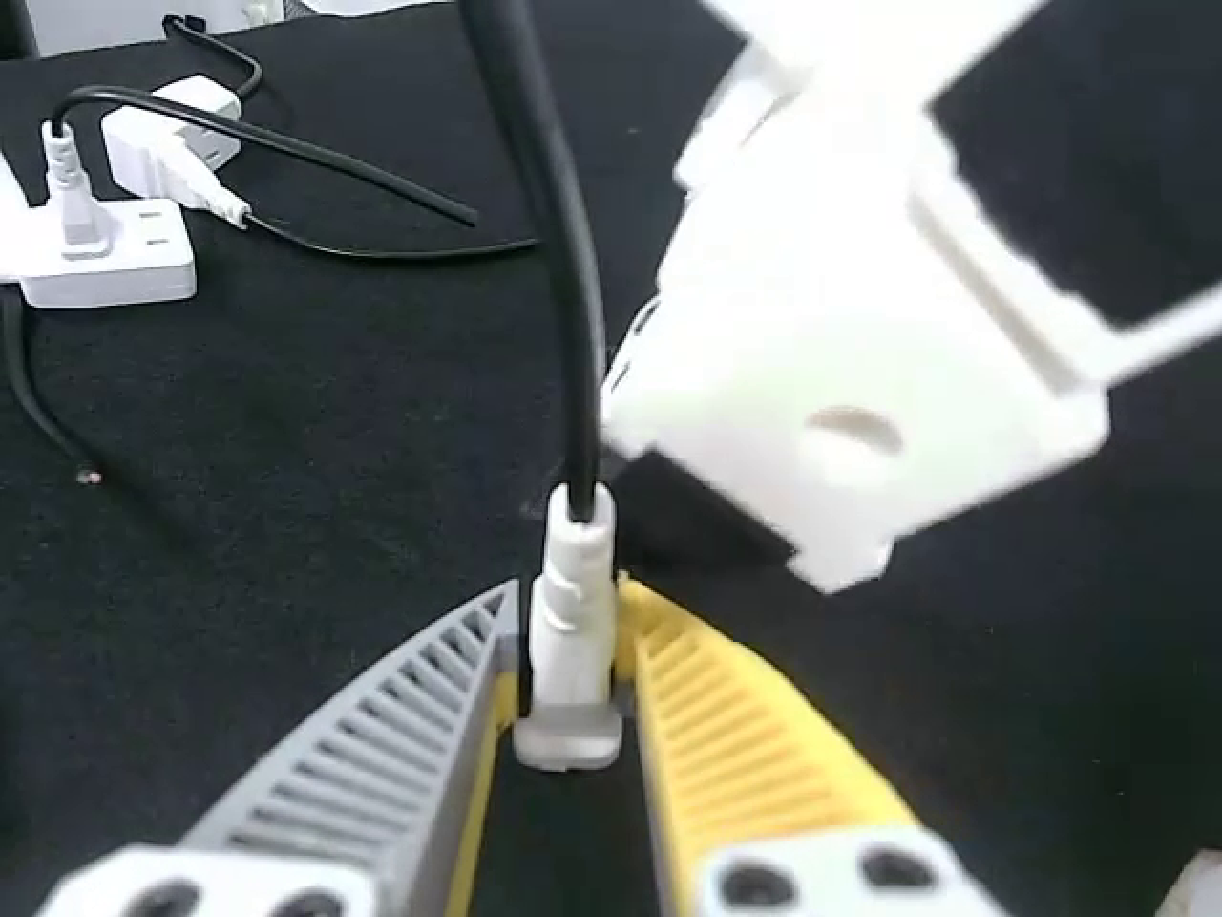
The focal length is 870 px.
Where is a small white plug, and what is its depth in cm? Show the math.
Pixel: (569, 730)
Edges: (529, 627), (615, 627)
Apparent span = 615 - 529 = 86 px
Physical span ≈ 1.2 cm
Distance = focal length * physical span / apparent span = 870 * 1.2 / 86 = 12.1 cm
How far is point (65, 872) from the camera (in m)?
0.177
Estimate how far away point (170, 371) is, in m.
0.273
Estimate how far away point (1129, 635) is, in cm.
25.8
